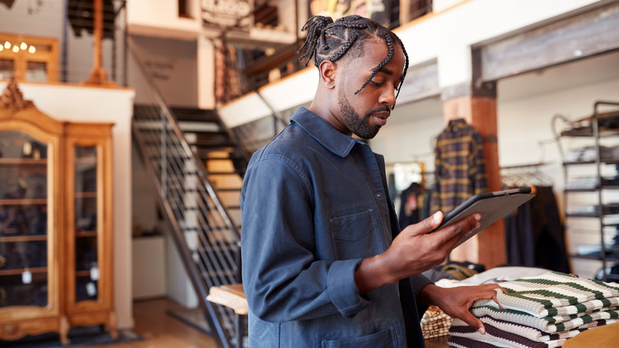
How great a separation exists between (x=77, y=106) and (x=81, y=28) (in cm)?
195

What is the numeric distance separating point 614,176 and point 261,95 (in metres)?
3.97

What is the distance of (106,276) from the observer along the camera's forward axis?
5.55 m

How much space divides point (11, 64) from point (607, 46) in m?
6.87

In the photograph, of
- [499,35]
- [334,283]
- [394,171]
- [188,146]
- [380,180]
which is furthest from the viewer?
[394,171]

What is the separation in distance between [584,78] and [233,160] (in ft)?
13.3

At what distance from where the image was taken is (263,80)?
9047 millimetres

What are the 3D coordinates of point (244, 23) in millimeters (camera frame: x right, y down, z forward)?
(-1161, -2698, 9578)

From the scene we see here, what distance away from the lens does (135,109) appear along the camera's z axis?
7.70 meters

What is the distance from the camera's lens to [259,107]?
6.88 metres

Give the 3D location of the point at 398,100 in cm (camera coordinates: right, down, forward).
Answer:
(85, -70, 509)

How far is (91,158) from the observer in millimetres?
5609

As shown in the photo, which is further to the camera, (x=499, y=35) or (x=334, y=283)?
(x=499, y=35)

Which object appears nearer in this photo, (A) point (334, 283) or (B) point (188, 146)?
(A) point (334, 283)

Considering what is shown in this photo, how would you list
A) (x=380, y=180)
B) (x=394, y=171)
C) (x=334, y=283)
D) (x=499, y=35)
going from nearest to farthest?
(x=334, y=283) < (x=380, y=180) < (x=499, y=35) < (x=394, y=171)

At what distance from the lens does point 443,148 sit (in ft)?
14.1

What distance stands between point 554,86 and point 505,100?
80cm

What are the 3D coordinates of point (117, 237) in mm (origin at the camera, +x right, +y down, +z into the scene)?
(-2187, 724, 6094)

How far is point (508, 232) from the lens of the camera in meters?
5.39

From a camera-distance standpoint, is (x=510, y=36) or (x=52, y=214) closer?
(x=510, y=36)

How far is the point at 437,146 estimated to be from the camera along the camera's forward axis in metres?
4.39

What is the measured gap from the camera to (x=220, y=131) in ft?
25.3

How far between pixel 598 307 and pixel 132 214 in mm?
8745
